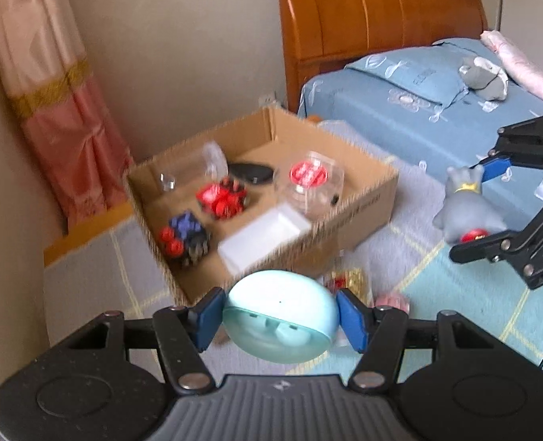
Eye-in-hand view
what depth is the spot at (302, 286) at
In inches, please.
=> 5.2 inches.
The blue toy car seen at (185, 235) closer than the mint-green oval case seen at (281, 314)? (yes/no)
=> No.
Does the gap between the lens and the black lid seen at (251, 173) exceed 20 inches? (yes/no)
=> No.
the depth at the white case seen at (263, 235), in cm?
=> 28.0 centimeters.
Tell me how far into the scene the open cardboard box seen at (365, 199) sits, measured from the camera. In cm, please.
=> 27.5 centimeters.
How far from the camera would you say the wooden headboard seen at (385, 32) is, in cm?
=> 105.3 centimeters.
